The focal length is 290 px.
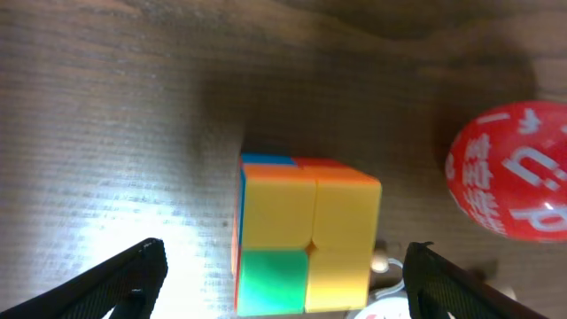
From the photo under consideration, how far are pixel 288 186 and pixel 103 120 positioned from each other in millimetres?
91

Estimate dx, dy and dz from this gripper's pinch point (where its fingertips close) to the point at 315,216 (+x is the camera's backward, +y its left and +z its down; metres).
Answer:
(-0.003, -0.012, -0.015)

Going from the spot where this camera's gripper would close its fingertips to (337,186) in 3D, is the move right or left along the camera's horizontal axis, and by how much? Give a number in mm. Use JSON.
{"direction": "right", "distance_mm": 20}

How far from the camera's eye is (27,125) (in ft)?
0.400

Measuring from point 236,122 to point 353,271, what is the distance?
0.083 m

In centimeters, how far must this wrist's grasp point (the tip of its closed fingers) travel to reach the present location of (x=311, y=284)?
1.6

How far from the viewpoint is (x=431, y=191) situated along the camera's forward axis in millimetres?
164

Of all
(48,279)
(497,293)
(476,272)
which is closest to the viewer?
(497,293)

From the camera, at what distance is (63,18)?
0.388ft

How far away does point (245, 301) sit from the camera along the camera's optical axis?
0.097m

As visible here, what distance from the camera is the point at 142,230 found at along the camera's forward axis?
0.137 metres

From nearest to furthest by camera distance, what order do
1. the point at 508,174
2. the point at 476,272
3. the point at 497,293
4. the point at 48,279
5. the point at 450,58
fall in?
the point at 497,293 → the point at 508,174 → the point at 48,279 → the point at 450,58 → the point at 476,272

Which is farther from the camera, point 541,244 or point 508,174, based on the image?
point 541,244

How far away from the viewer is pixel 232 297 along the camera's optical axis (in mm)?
151

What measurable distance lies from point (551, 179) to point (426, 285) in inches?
2.73

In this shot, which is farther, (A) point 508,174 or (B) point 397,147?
(B) point 397,147

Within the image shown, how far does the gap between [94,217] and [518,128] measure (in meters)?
0.187

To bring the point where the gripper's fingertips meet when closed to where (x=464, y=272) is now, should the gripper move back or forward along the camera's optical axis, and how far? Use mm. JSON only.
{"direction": "back", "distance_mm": 24}

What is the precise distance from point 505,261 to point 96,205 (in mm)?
238

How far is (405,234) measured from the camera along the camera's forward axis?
0.165 metres

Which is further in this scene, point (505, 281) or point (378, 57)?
point (505, 281)

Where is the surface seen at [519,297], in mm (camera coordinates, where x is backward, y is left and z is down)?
(-188, -158, 92)

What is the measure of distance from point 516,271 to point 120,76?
0.256m

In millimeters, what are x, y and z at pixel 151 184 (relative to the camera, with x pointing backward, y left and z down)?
(-135, 61, 12)

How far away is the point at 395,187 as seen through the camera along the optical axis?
6.26 inches

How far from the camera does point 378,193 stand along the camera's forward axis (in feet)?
0.340

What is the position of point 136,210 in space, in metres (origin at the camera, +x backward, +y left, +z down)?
(-0.136, 0.068, 0.025)
